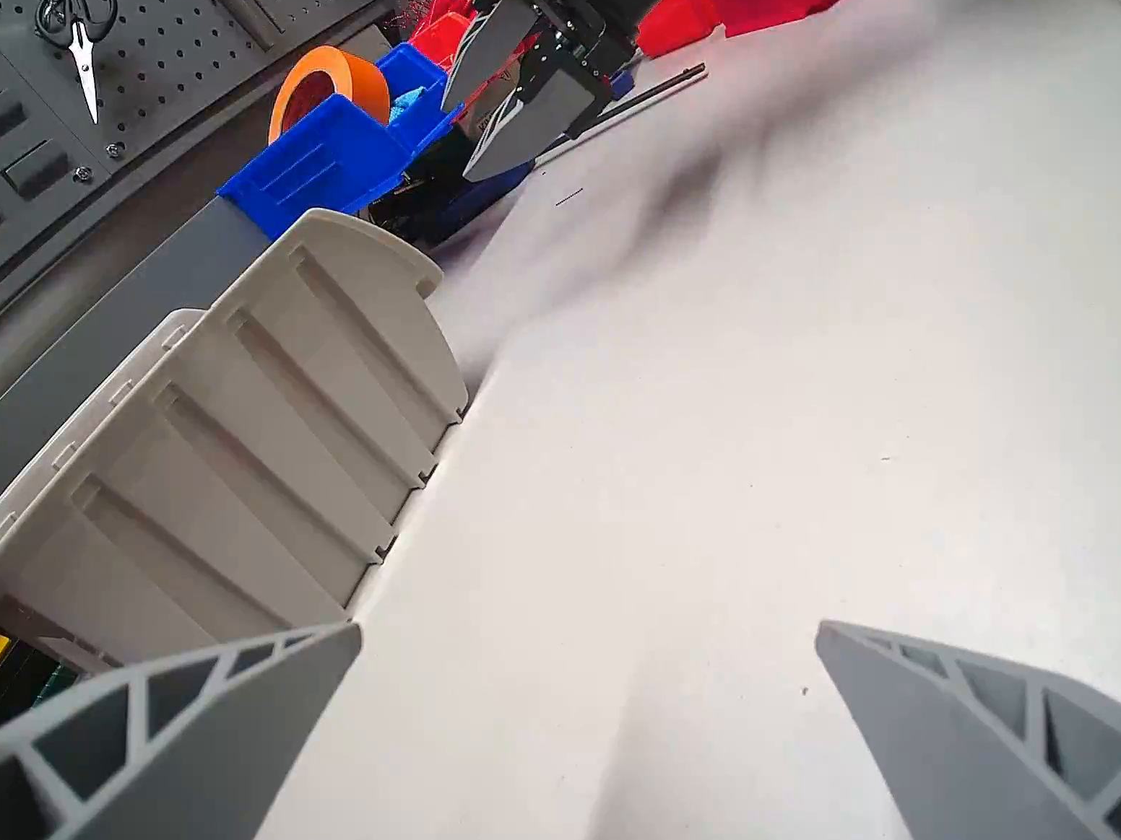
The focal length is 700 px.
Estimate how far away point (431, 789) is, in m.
0.201
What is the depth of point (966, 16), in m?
0.371
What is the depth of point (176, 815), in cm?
6.7
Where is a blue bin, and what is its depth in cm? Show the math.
Location: (331, 159)
Endpoints: (313, 109), (382, 195)
Span in the image = sqrt((382 - 313)^2 + (195 - 109)^2) = 110 px
Actual span: about 7.6 cm
Depth = focal length * actual span / span in the image = 700 * 7.6 / 110 = 48.4 cm
